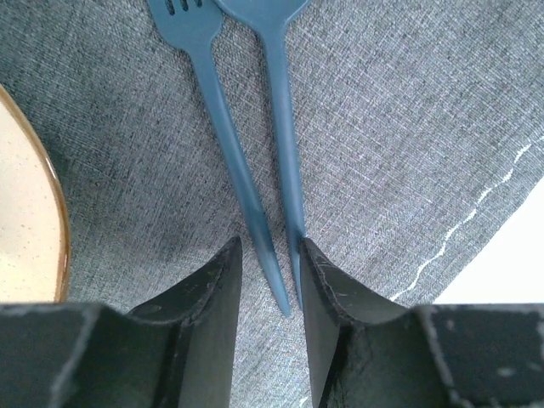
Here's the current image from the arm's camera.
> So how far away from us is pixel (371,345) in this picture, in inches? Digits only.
1.9
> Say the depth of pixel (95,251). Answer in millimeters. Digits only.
144
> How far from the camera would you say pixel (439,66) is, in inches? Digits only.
5.1
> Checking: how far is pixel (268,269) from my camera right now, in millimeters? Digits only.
157
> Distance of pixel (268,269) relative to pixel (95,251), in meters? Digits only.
0.077
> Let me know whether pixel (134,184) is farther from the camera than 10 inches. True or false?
false
